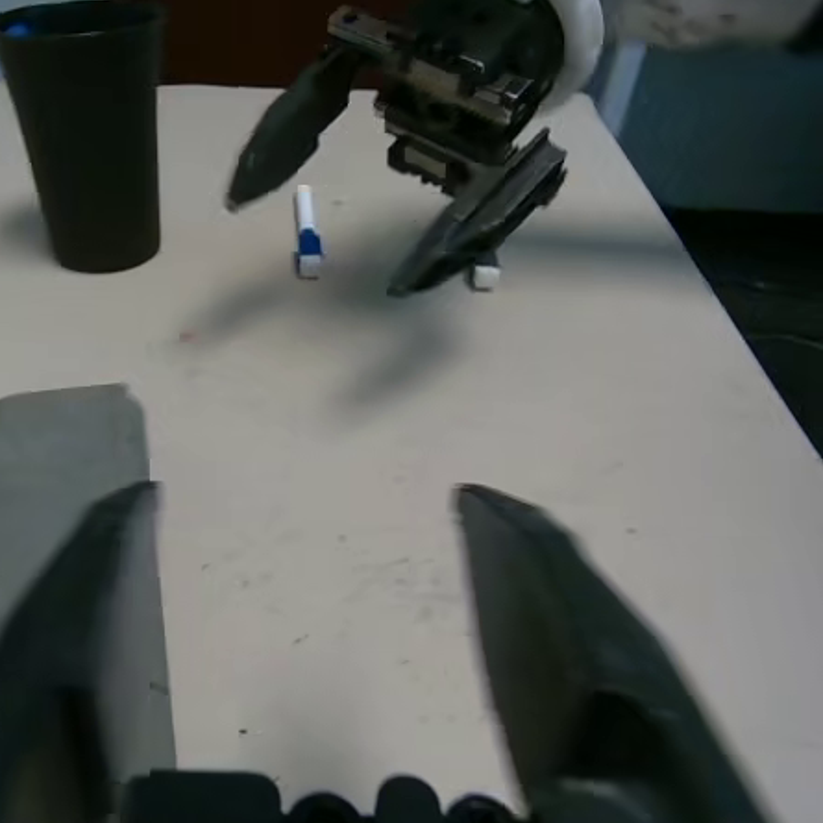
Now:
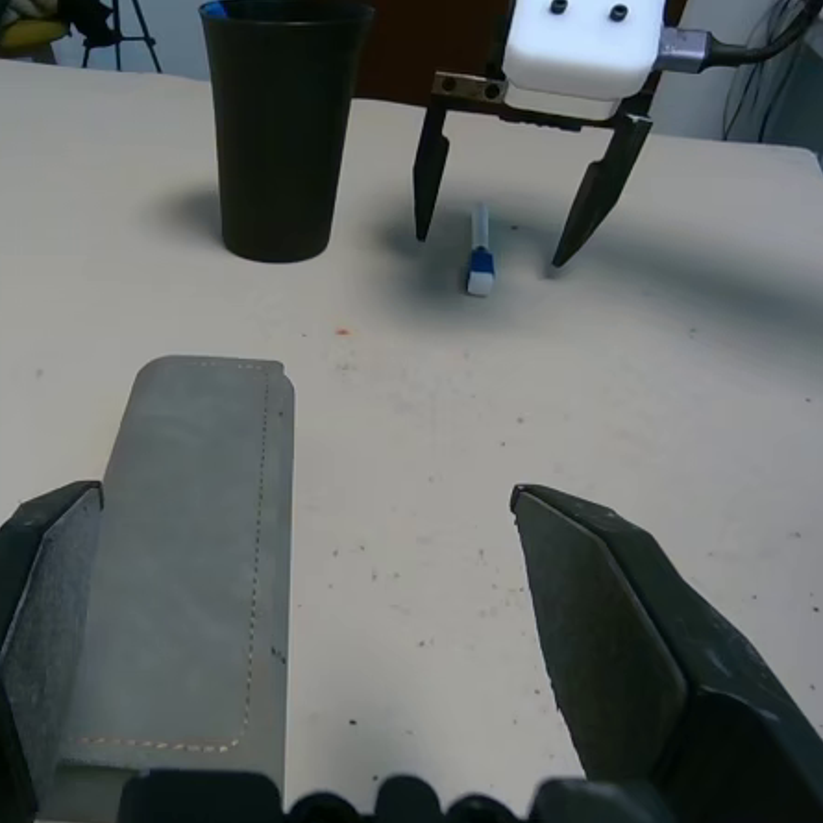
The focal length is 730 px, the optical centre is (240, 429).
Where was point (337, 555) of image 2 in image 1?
[208, 568]
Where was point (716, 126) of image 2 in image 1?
hidden
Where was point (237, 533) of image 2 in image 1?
hidden
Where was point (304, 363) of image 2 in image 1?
[151, 376]
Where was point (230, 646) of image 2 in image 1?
hidden
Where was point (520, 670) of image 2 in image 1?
[391, 646]
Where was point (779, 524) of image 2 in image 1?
[597, 460]
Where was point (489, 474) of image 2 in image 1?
[341, 458]
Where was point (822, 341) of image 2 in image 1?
[615, 280]
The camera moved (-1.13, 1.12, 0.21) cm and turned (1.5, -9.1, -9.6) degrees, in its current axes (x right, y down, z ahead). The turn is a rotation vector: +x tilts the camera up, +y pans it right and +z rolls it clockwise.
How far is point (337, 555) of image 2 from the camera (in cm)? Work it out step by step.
Match in image 1: (208, 568)
Lens distortion: small
With the camera's turn undone = (208, 568) rotated by (-1.5, 9.1, 9.6) degrees = (299, 591)
Shift in x = 299 - 337 = -38 px
Pixels from centre = 299 - 240 = 59 px
Depth = (focal length · move right - pixels from centre · move ahead) / shift = (730 · (-1.13) - 59 · 0.21) / (-38) = (-824.9 - 12.39) / (-38) = -837.29 / (-38) = 22.0 cm
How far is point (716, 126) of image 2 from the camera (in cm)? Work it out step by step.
Match in image 1: hidden, so can't triangulate
Estimated depth ≈ 169.2 cm
